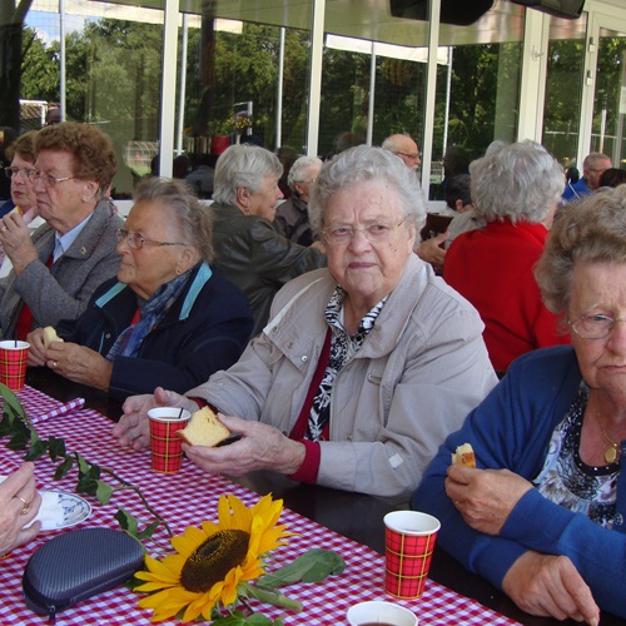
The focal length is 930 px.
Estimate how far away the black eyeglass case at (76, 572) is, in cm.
134.1
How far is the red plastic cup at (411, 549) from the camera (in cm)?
136.7
